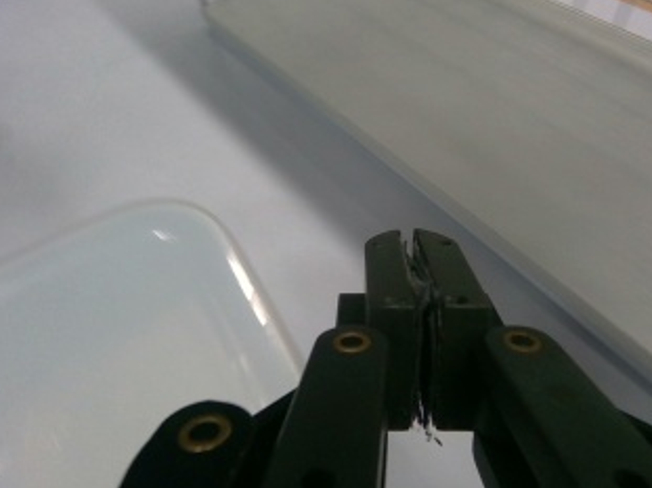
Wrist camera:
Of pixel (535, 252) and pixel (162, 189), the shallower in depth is pixel (535, 252).
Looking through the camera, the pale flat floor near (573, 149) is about 0.197m away.
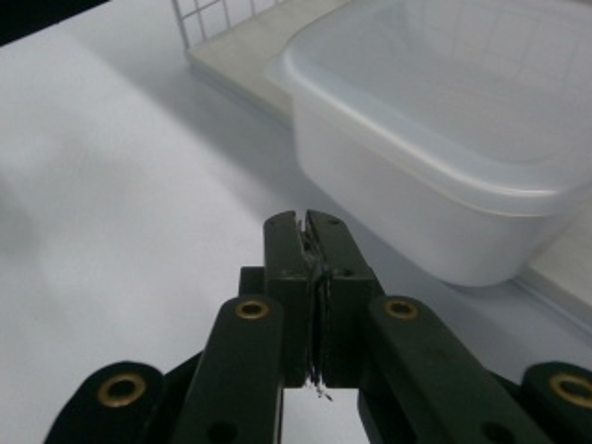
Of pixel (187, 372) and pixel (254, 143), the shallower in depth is pixel (187, 372).
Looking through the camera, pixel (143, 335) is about 0.180m away.
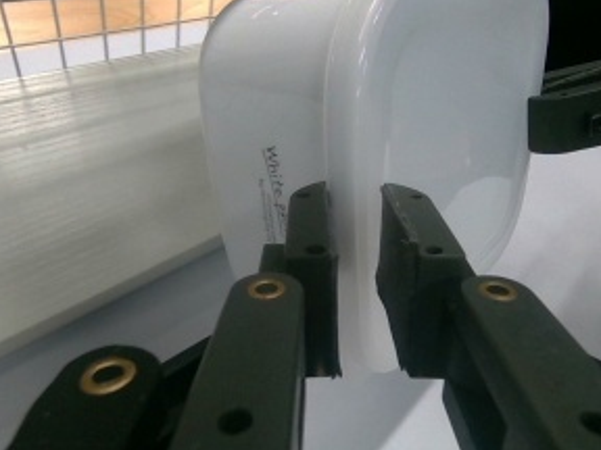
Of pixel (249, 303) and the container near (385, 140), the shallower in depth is pixel (249, 303).
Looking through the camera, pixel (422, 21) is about 0.122m away.
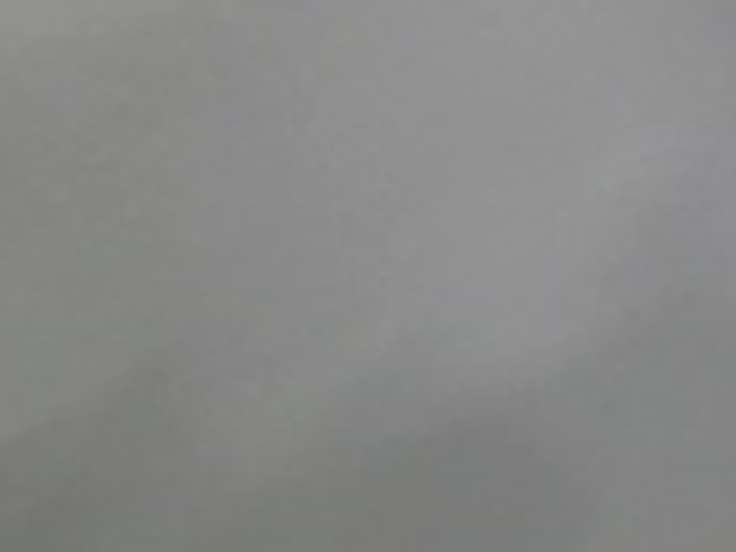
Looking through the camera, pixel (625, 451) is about 0.130m away.
